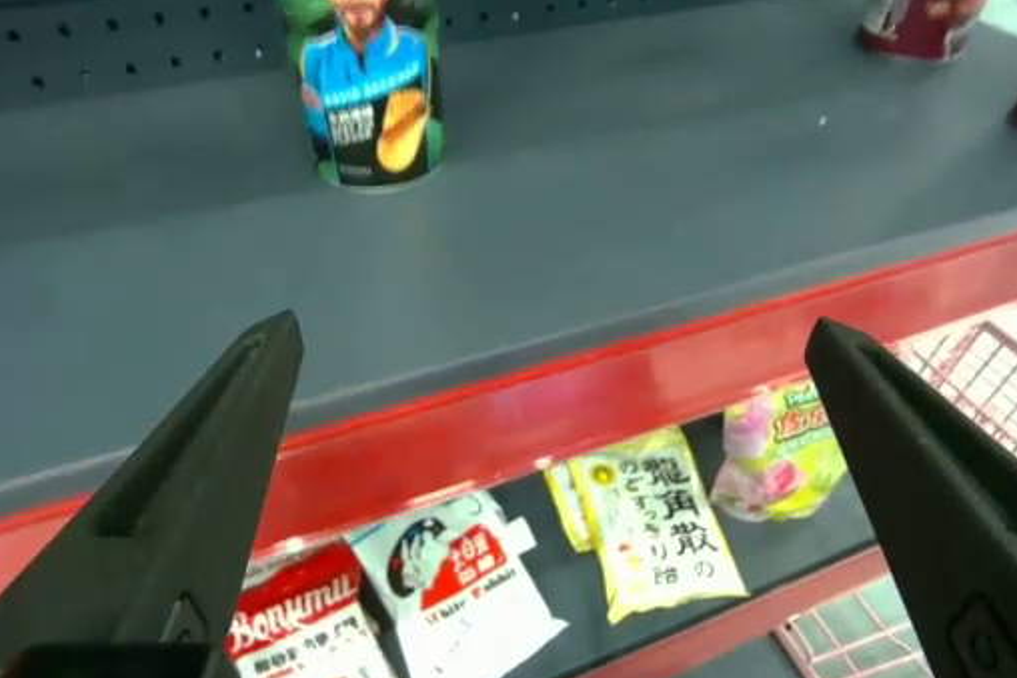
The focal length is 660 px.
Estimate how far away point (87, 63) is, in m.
0.382
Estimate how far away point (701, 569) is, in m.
0.608
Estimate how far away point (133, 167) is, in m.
0.340
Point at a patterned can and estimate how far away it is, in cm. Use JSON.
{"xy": [367, 87], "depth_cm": 28.1}
